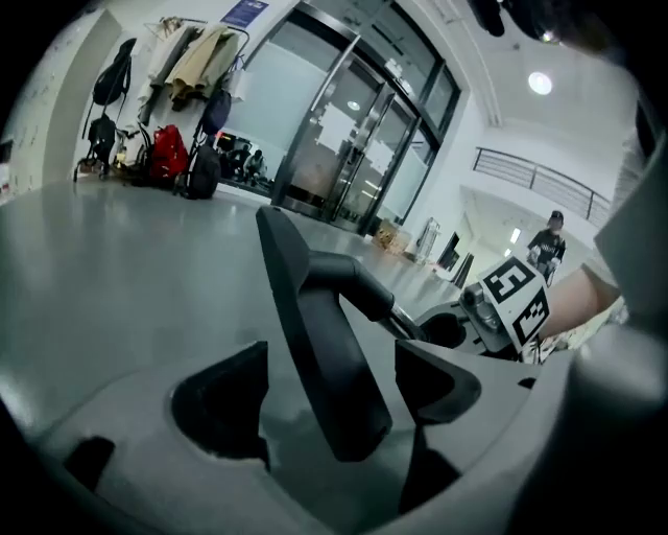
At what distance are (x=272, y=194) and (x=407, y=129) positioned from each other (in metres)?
2.563

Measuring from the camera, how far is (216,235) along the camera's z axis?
0.589 meters

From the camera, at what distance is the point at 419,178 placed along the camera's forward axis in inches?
112.32

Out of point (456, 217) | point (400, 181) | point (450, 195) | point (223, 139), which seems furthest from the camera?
point (456, 217)

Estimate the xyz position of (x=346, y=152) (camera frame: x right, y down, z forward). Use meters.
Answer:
(0.157, -1.574, 1.944)

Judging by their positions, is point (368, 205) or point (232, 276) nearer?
point (232, 276)

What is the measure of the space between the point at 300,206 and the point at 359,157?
3.804 ft

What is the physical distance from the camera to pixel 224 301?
332 millimetres

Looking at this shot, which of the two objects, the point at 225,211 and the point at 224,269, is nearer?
the point at 224,269

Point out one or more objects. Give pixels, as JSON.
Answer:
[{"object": "floor nozzle", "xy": [314, 324]}]

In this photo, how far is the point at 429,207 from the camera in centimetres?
297.0

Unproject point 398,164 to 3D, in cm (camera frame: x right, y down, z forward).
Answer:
(110.5, -172.8, 237.0)

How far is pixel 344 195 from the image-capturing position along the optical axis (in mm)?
2281

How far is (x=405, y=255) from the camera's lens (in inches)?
134.31

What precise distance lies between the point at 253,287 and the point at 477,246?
8.884m

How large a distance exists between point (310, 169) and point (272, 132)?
26.12 inches

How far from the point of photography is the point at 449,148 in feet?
7.926

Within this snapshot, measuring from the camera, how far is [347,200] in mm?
2359
